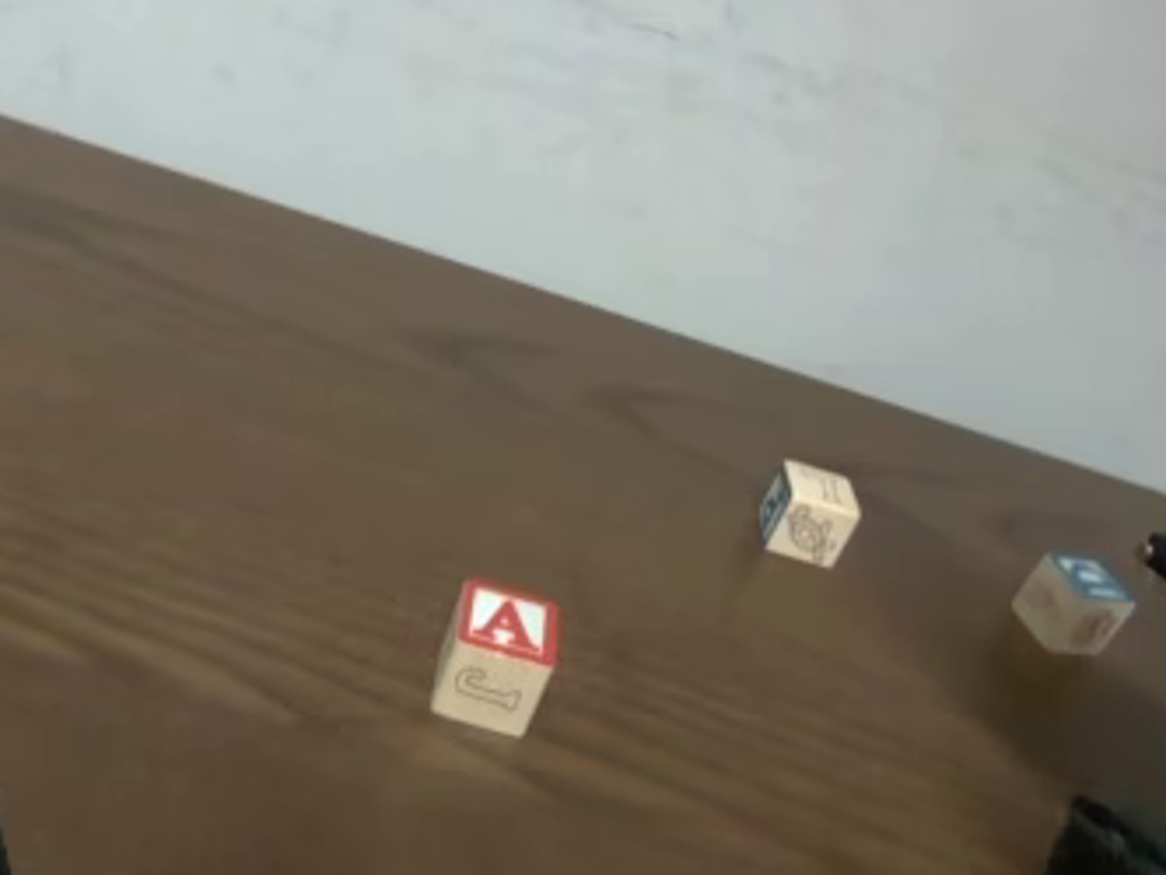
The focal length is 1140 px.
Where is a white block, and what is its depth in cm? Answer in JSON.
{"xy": [1073, 603], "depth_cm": 46.4}
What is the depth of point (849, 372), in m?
0.661
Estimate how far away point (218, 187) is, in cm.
60.3
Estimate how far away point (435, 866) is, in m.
0.294
